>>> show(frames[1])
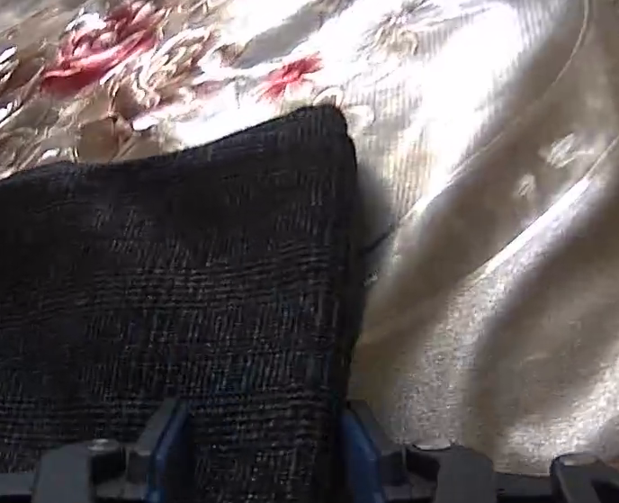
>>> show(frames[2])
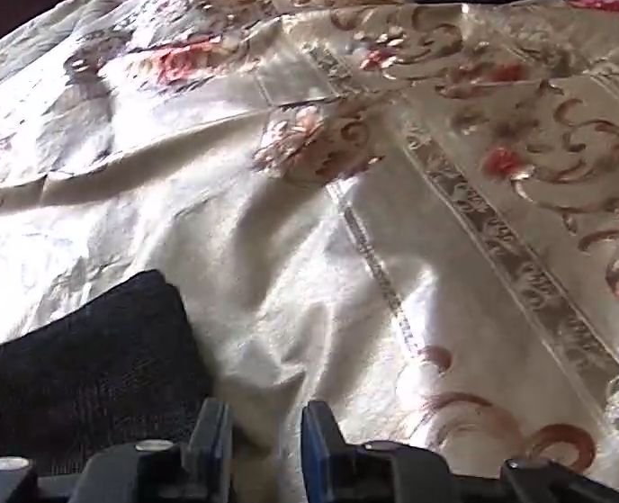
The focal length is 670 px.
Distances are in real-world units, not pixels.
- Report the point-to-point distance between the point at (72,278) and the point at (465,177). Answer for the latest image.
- Straight line: 23.2 cm.
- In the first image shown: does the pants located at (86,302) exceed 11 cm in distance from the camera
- yep
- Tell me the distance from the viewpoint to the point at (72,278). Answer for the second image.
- I'd estimate 38.1 cm.
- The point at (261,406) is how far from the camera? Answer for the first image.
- Looks like 14.6 cm.
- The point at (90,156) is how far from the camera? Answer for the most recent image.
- 55.7 cm or so.
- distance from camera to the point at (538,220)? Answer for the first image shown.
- 17.6 cm from the camera.
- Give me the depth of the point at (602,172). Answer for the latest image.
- Estimated at 26.9 cm.
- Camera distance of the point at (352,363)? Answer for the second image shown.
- About 24.2 cm from the camera.
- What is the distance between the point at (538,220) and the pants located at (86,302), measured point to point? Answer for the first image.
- About 12.7 cm.
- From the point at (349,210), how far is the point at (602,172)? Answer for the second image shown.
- 11.8 cm or so.
